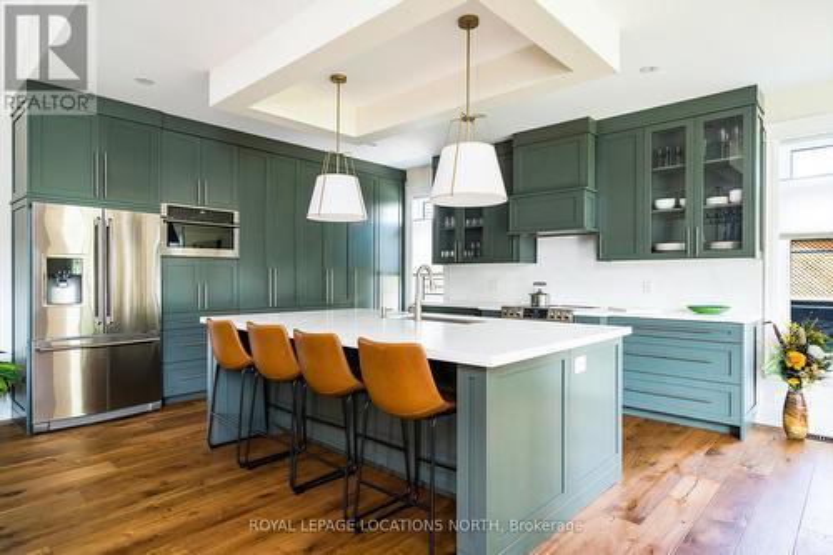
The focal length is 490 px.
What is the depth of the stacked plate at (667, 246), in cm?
415.2
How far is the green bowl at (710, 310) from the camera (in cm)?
391.6
